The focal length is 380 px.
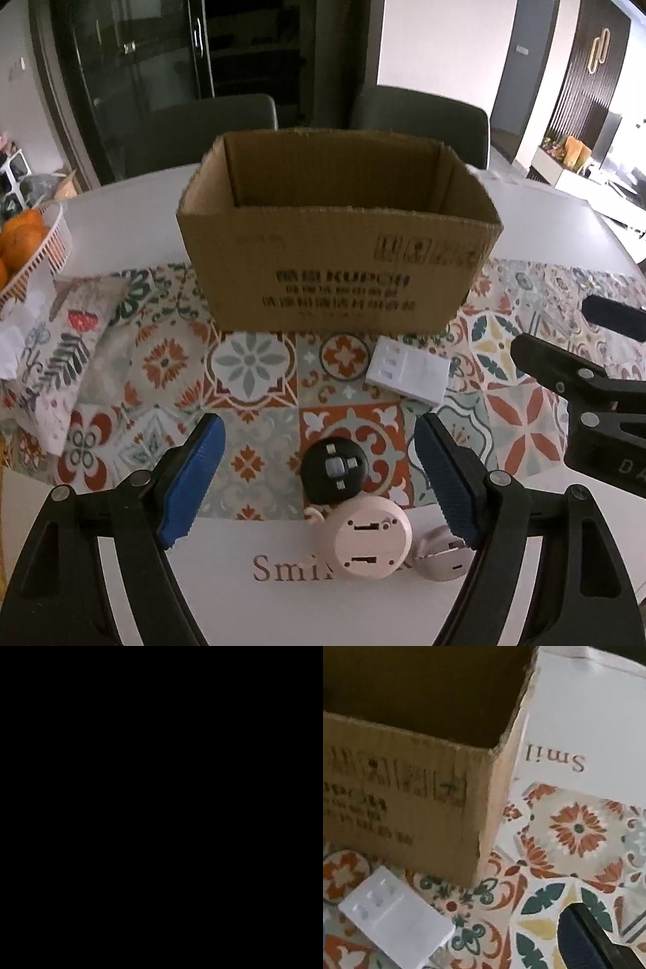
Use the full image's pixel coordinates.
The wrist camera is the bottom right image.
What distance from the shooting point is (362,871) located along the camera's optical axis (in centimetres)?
29.2

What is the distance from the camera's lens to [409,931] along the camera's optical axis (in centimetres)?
25.0

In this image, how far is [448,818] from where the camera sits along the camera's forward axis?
21.2 cm

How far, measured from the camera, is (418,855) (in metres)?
0.262

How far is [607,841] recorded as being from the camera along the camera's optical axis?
330 millimetres

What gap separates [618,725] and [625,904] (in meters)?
0.229

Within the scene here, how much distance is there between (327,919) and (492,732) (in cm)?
21.7

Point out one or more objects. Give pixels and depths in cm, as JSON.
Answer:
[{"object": "white flat socket panel", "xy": [397, 928], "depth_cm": 25.0}]

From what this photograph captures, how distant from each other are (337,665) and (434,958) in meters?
0.277

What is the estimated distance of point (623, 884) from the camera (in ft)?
1.000

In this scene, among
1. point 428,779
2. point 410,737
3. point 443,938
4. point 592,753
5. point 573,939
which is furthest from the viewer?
point 592,753

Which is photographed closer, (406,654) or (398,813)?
(398,813)

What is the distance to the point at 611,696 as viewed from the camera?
46.6 cm

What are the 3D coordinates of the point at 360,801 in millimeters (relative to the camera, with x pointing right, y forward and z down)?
(-77, 227, -4)

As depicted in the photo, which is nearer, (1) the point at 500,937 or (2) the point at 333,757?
(2) the point at 333,757

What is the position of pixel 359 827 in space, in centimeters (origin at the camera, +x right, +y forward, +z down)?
(-8.9, 25.8, 1.5)

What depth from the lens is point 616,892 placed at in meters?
0.300

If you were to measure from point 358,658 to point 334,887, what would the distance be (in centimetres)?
20.5
